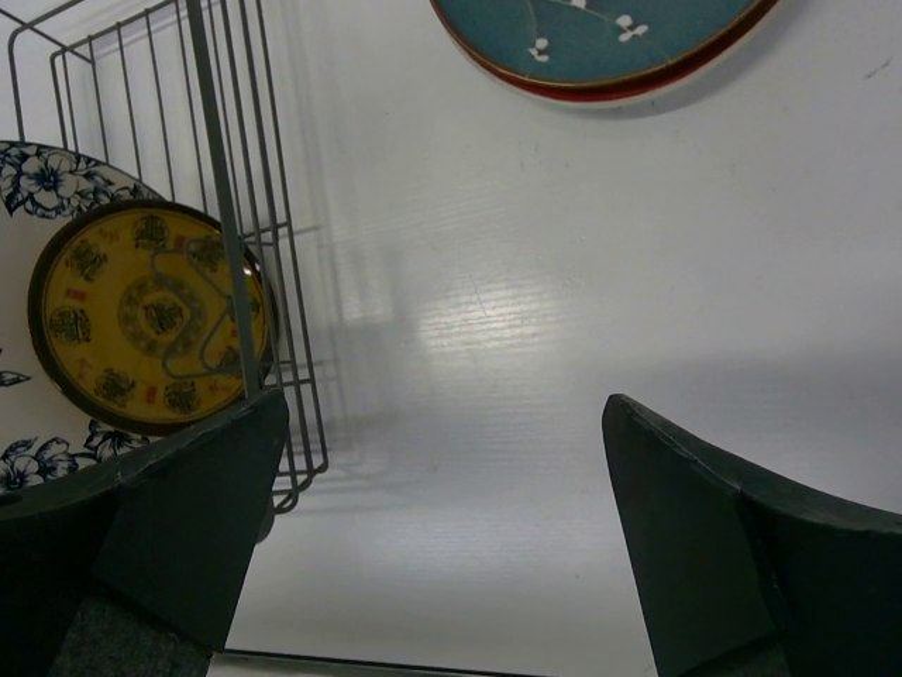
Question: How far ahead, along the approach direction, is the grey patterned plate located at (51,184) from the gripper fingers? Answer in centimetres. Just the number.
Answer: 19.8

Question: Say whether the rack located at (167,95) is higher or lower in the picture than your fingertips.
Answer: higher

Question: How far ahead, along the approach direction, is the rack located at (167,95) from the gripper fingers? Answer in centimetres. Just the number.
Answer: 34.5

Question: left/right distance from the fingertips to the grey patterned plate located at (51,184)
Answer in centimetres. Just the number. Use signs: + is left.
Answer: +24.4

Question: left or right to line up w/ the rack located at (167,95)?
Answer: left

